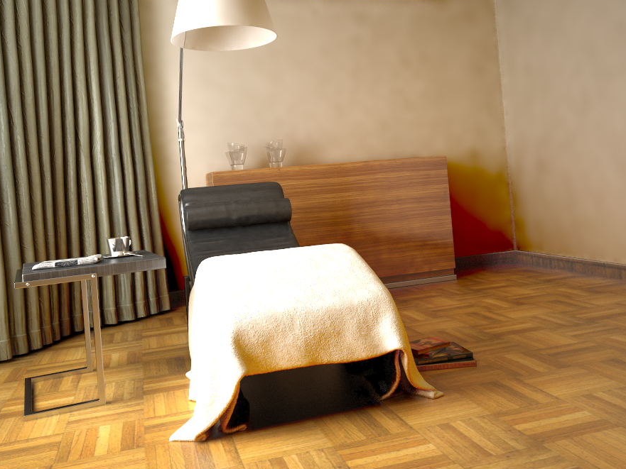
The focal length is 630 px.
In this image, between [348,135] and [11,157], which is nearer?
[11,157]

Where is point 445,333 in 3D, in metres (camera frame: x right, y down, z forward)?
(0.63, 0.47, 3.05)

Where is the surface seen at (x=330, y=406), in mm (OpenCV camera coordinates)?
(59, 583, 2202)

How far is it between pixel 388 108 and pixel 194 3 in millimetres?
2582

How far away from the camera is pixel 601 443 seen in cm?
174

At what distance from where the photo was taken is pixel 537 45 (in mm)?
4543

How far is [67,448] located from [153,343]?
1.32 metres

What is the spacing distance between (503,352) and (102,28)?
2977 mm

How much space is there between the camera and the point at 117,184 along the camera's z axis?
3.89 meters

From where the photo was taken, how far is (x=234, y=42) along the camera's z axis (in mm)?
2833

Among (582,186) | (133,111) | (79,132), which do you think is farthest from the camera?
(582,186)

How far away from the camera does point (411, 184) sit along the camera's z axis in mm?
4404

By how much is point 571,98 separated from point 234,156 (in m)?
2.36

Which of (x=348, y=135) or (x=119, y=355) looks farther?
(x=348, y=135)

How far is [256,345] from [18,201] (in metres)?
1.95

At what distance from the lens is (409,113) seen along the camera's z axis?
4.85 metres

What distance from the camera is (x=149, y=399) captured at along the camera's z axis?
2439mm

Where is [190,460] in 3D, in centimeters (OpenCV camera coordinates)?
(-35, 64, 187)

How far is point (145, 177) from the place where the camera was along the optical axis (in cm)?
407

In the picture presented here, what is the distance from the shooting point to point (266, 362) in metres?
2.01

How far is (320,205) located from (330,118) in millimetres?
818

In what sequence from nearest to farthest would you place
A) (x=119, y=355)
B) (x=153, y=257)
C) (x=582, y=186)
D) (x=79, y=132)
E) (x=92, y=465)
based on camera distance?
(x=92, y=465) < (x=153, y=257) < (x=119, y=355) < (x=79, y=132) < (x=582, y=186)

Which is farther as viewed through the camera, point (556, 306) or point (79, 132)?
point (79, 132)
